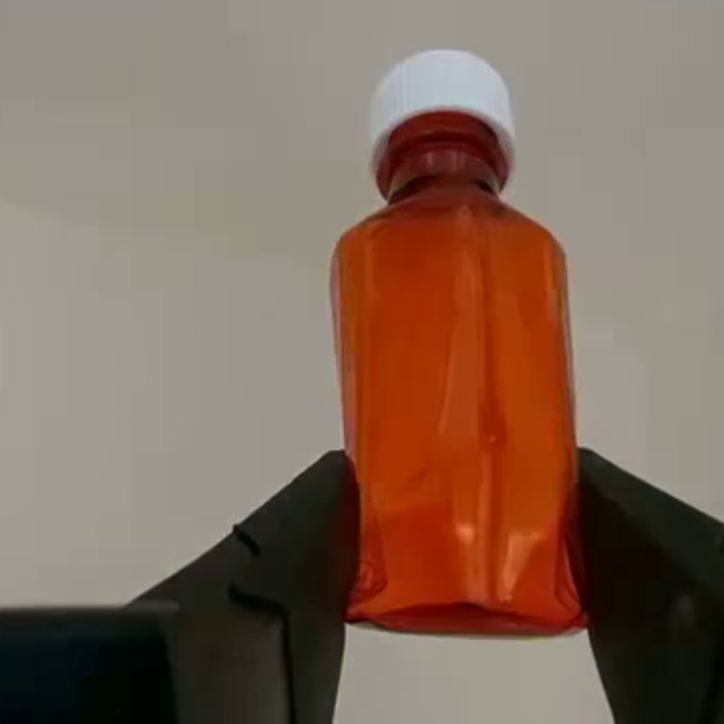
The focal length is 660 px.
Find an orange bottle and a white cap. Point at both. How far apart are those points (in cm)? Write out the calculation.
Orange bottle: at (449, 270), depth ≈ 9.6 cm
White cap: at (443, 79), depth ≈ 10.9 cm
Difference across the image ≈ 3.4 cm
Depth difference = 10.9 − 9.6 = 1.3 cm
Distance = √(difference across the image² + depth difference²) = √(3.4² + 1.3²) = 3.6 cm
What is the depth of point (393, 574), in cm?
8.5
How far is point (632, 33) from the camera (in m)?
0.352
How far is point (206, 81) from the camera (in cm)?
30.0
